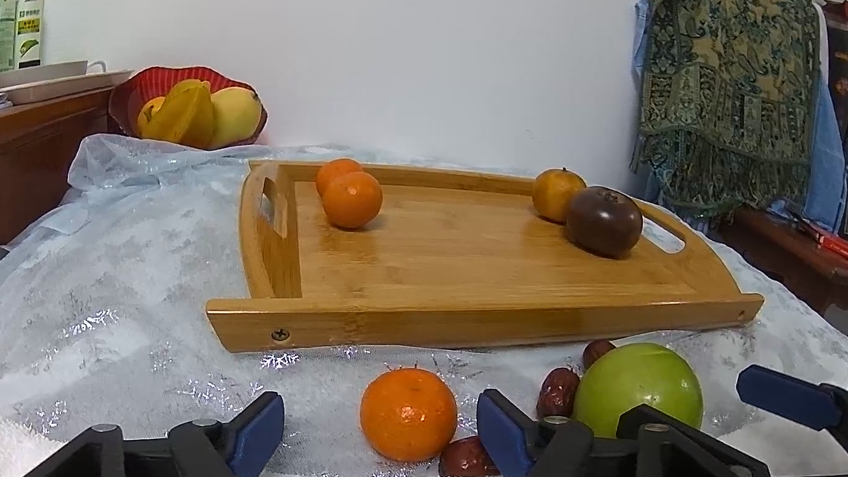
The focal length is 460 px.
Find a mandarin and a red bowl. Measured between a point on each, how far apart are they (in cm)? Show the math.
Mandarin: pixel (409, 412), depth ≈ 14.7 cm
Red bowl: pixel (155, 81), depth ≈ 56.0 cm
Offset across the image ≈ 48.0 cm
Depth offset = 56.0 - 14.7 = 41.3 cm
Straight-line distance = √(offset across the image² + depth offset²) = √(48.0² + 41.3²) = 63.3 cm
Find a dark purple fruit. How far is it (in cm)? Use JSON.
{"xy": [604, 220], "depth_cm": 32.4}
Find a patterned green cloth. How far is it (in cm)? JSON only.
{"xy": [731, 73], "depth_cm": 65.2}
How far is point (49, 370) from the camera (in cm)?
17.6
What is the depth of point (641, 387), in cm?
14.9
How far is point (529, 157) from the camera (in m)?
0.803
